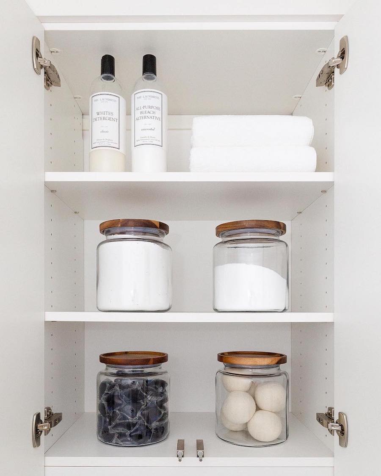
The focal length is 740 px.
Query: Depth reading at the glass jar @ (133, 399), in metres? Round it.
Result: 1.7
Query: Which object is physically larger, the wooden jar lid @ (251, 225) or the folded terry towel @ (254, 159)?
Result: folded terry towel
